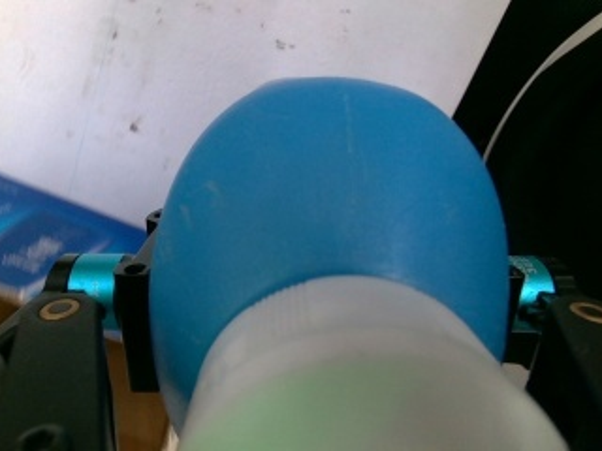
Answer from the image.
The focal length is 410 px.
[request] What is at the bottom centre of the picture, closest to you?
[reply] A blurry, whitish, translucent rounded object with a green tint
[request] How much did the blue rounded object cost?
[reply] I can't tell its price from the photo.
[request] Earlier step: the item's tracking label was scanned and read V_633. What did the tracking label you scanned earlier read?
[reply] The tracking label read V_633.
[request] For this image, determine the depth of pixel [301, 21]. In inches, please. Round it.
[reply] 13 in.
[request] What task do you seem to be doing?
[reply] Gripping or handling an object
